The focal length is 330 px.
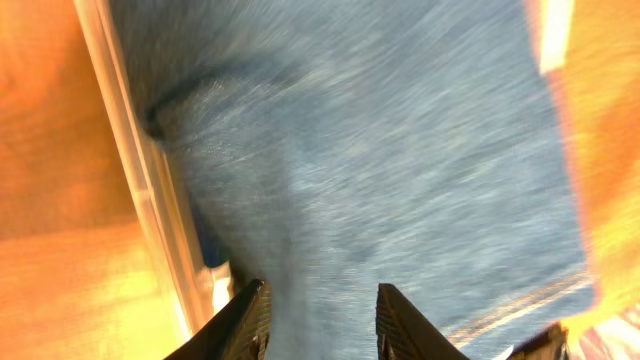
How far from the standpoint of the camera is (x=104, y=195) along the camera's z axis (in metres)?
0.259

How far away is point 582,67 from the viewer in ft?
1.476

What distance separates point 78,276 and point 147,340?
90mm

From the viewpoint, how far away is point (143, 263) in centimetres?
28.5

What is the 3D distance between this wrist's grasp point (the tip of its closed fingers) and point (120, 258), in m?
0.252

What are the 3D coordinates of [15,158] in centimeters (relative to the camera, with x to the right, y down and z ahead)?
(-21.9, -1.6, 23.0)

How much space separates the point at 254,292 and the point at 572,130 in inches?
22.30

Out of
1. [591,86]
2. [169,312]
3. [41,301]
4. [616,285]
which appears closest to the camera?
[41,301]

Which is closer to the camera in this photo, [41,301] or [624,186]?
[41,301]

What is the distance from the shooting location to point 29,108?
226 millimetres

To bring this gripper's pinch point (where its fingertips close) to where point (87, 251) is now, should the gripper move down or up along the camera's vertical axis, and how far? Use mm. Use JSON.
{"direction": "down", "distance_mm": 24}

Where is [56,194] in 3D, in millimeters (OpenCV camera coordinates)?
(-203, 10, 245)

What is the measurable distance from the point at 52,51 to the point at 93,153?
0.243 feet

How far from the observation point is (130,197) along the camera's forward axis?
0.878ft

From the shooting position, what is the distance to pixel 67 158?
0.795ft

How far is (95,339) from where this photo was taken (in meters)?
0.286

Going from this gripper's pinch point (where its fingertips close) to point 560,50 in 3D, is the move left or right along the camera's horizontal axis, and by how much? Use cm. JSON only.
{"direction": "right", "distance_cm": 31.6}

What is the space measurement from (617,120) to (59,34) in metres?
0.723

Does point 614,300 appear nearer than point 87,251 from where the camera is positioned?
No

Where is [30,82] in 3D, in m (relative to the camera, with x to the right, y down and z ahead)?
(-0.201, -0.068, 0.222)

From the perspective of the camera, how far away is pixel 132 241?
0.276 meters

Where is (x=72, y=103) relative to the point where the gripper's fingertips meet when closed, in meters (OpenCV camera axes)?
(-0.181, -0.090, 0.139)

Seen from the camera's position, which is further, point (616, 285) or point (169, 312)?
point (616, 285)

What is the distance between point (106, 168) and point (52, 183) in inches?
1.47

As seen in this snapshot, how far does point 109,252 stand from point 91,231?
23 mm

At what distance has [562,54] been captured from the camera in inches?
16.80

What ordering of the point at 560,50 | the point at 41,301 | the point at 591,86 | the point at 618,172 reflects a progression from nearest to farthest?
the point at 41,301 → the point at 560,50 → the point at 591,86 → the point at 618,172
